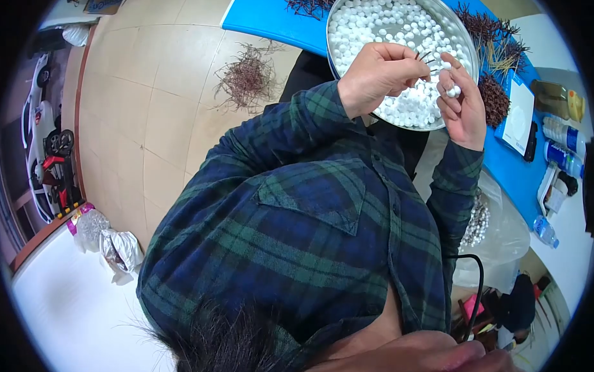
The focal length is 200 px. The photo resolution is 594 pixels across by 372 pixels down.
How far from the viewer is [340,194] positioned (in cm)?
17.2

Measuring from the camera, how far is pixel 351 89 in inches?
7.17

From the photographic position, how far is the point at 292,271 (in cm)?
13.5

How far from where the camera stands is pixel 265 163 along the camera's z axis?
279 mm

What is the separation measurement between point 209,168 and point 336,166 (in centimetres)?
15.4

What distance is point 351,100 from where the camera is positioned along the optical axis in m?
0.191

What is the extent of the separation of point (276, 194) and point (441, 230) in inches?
11.86

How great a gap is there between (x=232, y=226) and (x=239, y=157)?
0.441 ft

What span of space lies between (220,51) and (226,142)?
0.955 meters

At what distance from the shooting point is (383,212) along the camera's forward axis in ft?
0.587

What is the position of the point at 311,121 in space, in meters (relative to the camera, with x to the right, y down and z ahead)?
(0.017, -0.075, 0.222)

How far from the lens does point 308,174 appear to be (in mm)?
190

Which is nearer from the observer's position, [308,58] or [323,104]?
[323,104]

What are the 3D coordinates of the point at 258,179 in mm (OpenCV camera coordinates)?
(-39, -7, 200)

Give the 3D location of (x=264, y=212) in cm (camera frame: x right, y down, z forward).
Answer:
(-2.7, 2.2, 16.0)

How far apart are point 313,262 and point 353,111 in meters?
0.166

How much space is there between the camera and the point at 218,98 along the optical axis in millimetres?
984

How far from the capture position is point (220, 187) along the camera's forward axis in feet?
0.637

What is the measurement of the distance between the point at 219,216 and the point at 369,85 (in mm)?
188
